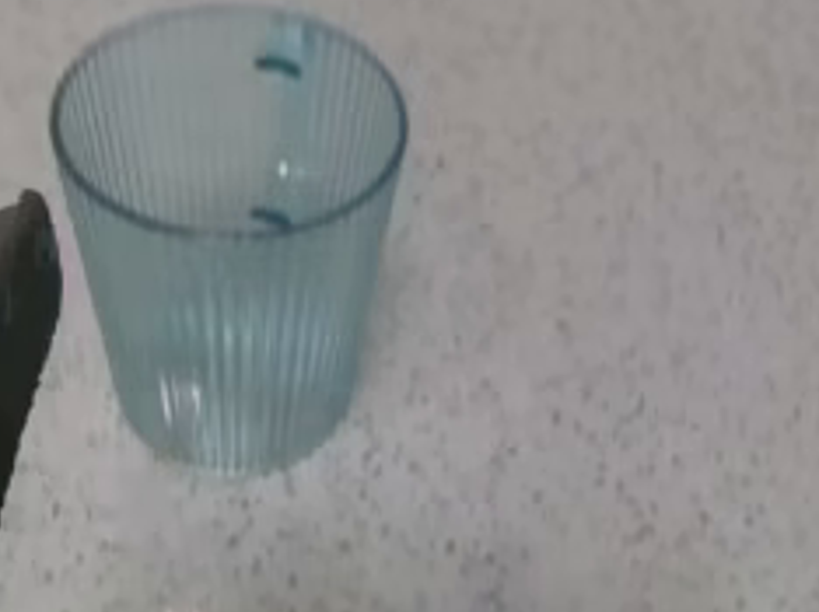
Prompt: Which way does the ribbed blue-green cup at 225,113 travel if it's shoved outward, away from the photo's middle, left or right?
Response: left

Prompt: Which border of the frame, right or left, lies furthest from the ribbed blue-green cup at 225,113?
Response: right

